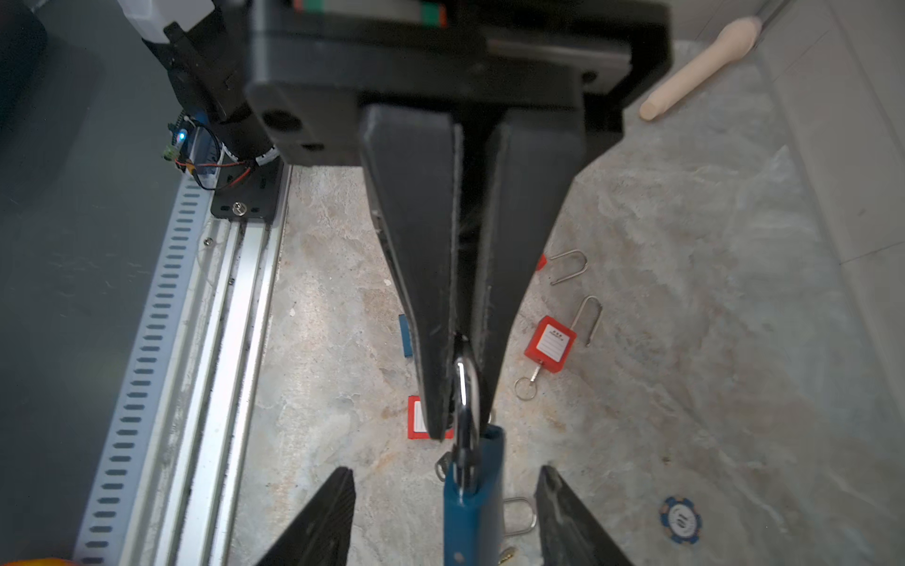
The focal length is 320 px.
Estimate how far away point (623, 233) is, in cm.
41.1
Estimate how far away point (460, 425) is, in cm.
8.3
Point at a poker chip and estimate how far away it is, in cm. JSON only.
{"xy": [680, 517], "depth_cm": 31.9}
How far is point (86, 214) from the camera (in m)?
0.376
